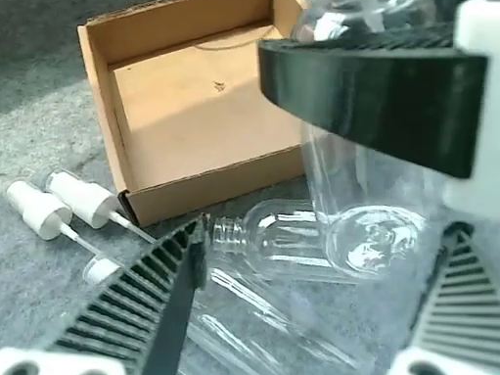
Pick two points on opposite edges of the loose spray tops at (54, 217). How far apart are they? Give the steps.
Physical size ≈ 2.3 cm
Edges: (38, 235), (66, 205)
Size in pixels = √((66 - 38)² + (235 - 205)²) = 41 px
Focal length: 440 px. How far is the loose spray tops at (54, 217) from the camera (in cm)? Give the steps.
Depth = focal length × physical size / size in pixels = 440 × 2.3 / 41 = 24.7 cm
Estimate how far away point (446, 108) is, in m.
0.070
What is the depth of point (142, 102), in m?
0.320
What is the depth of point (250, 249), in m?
0.251
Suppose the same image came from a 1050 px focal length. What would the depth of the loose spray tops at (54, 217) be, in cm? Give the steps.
Depth = focal length × physical size / size in pixels = 1050 × 2.3 / 41 = 58.9 cm
